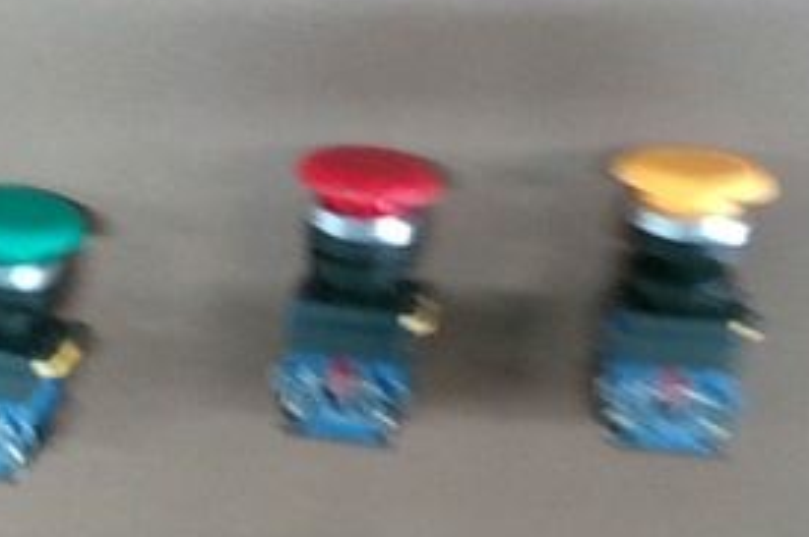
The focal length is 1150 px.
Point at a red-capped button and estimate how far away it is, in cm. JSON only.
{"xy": [361, 181], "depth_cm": 30.0}
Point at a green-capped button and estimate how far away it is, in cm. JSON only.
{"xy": [13, 225], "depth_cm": 30.8}
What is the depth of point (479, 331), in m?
0.337
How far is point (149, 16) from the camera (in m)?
0.320
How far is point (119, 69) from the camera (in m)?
0.324
